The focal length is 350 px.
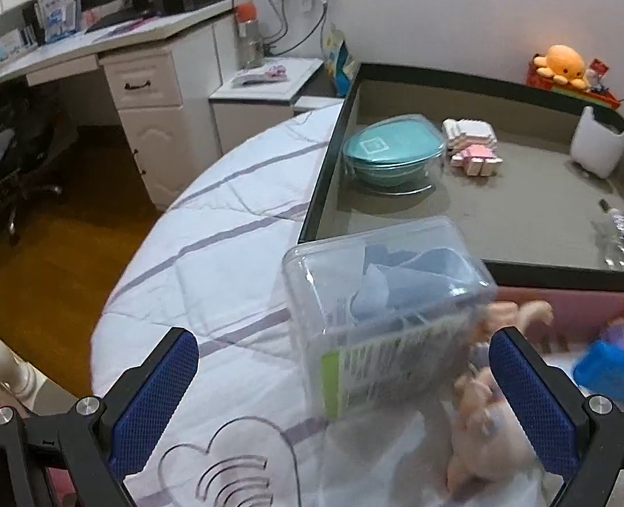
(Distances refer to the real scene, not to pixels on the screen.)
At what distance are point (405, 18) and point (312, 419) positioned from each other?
131.4 centimetres

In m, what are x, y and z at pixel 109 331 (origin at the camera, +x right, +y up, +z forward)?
(-0.121, -0.048, 0.183)

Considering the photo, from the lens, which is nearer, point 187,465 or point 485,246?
point 187,465

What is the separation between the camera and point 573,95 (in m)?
0.833

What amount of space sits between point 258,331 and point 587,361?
0.510 feet

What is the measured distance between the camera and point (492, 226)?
0.215 metres

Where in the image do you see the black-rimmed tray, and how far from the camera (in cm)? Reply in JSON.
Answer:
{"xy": [515, 273], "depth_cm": 12.7}

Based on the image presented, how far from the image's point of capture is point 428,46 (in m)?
1.083

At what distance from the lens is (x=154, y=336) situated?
177 mm

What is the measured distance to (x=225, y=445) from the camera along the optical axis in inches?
5.45

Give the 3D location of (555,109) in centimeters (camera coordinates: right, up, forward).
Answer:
(23.8, 14.0, 26.5)

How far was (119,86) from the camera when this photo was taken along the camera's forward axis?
93.4 centimetres

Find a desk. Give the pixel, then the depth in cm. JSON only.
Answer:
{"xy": [120, 41], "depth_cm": 81.5}

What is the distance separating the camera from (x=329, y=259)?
9.5cm

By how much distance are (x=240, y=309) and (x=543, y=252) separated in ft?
0.629

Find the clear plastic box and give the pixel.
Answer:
(389, 316)

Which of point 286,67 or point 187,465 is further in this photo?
point 286,67

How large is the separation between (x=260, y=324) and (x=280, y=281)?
2.9cm

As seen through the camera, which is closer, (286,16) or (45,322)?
(45,322)

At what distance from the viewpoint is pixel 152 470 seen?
0.423ft
